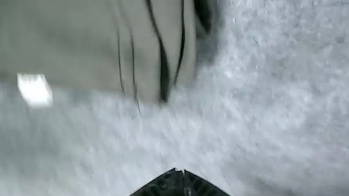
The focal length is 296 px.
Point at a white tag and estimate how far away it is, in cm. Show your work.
Position in the image: (35, 90)
Endpoints: (19, 90), (51, 90)
Apparent span = 51 - 19 = 32 px
Physical span ≈ 2.0 cm
Distance = focal length · physical span / apparent span = 296 · 2.0 / 32 = 18.5 cm
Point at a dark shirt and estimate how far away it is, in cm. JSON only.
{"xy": [99, 38], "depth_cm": 16.1}
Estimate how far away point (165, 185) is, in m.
0.120
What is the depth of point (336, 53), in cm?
15.7
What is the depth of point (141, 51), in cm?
16.4
